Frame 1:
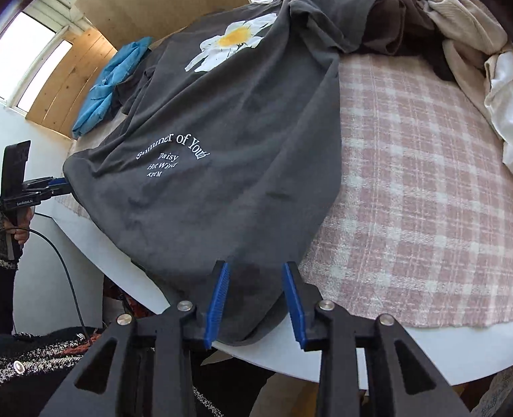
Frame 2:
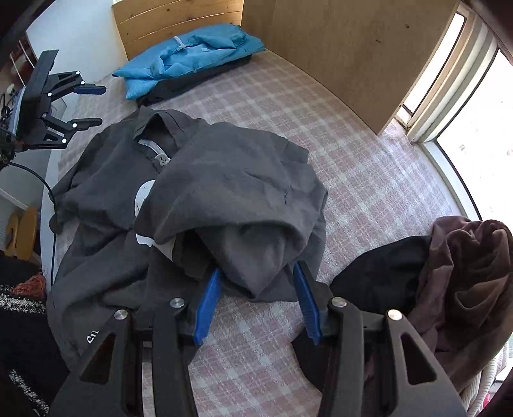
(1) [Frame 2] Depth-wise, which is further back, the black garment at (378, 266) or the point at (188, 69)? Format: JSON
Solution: {"value": "point at (188, 69)"}
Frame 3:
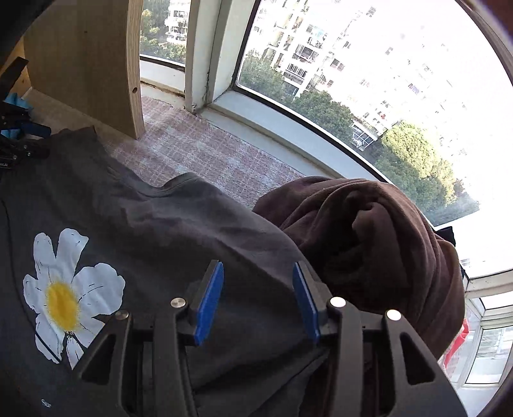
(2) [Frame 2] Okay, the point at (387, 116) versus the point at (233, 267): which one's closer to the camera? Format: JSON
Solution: {"value": "point at (233, 267)"}
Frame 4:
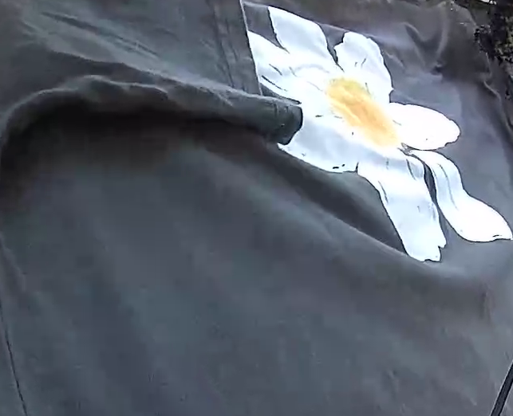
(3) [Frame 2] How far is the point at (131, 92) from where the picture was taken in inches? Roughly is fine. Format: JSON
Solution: {"value_in": 10}
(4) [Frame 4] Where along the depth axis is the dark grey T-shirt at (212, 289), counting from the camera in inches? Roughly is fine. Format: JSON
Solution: {"value_in": 6}
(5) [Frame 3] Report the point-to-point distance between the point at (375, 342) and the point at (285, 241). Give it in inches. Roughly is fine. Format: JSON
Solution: {"value_in": 4}
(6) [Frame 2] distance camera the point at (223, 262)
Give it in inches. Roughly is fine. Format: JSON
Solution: {"value_in": 4}
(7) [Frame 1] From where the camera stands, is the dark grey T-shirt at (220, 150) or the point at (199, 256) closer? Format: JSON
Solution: {"value": "point at (199, 256)"}
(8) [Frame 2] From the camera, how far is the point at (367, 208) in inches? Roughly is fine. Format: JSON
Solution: {"value_in": 8}
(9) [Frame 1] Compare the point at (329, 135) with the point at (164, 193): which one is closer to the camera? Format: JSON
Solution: {"value": "point at (329, 135)"}
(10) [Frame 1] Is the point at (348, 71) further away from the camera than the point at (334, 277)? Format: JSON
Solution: {"value": true}
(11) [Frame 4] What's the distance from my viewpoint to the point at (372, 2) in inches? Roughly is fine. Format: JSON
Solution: {"value_in": 16}
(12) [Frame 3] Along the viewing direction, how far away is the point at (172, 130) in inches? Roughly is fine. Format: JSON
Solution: {"value_in": 7}
